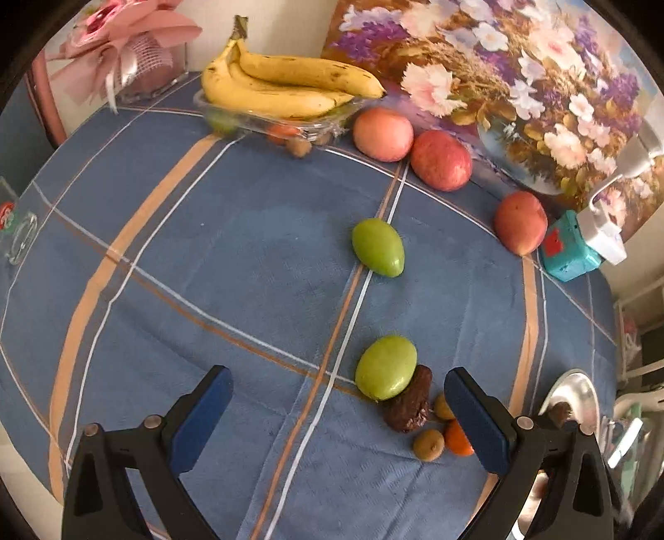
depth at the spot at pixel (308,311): 19.9 centimeters
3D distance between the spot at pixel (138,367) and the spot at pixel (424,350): 24.1 centimeters
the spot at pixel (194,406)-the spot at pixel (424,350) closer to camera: the spot at pixel (194,406)
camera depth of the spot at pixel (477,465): 17.7 centimeters
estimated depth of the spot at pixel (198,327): 17.6 centimeters
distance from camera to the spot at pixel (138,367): 15.3 centimeters
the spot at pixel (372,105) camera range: 24.7 centimeters
